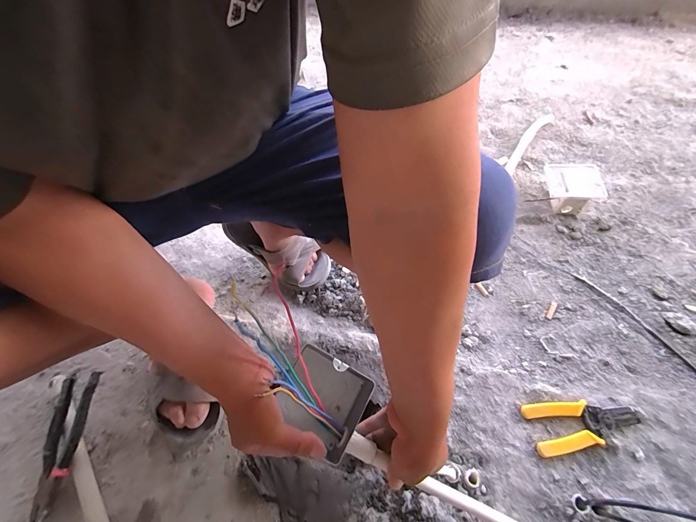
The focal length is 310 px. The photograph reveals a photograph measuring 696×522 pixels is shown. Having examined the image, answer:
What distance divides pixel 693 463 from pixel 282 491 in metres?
0.541

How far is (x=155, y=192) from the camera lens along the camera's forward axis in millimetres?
280

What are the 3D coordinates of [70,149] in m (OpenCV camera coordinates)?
(-0.166, -0.067, 0.187)

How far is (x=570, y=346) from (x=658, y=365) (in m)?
0.121

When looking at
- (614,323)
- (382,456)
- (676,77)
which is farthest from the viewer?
(676,77)

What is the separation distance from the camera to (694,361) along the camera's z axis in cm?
48.1

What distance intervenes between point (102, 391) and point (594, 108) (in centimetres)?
138.9

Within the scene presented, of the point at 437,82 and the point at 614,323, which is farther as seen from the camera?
the point at 614,323

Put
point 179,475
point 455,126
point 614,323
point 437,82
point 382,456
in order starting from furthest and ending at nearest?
point 614,323 → point 179,475 → point 382,456 → point 455,126 → point 437,82

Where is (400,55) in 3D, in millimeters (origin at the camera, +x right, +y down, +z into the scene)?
(22, -87, 131)

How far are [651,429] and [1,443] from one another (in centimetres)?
94.0

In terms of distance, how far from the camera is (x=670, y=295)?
0.555m

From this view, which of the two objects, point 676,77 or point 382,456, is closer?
point 382,456

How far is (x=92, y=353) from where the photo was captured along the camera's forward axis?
0.546m

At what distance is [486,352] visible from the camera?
20.76 inches

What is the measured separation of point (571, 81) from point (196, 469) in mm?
1438

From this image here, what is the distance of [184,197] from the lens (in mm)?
339

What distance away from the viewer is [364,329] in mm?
569

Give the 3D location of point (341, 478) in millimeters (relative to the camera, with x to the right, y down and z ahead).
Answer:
(-9, 300, 431)

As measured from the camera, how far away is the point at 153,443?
461mm

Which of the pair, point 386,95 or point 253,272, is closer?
point 386,95

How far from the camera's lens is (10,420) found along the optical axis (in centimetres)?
48.5

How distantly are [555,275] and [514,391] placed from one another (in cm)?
26.5
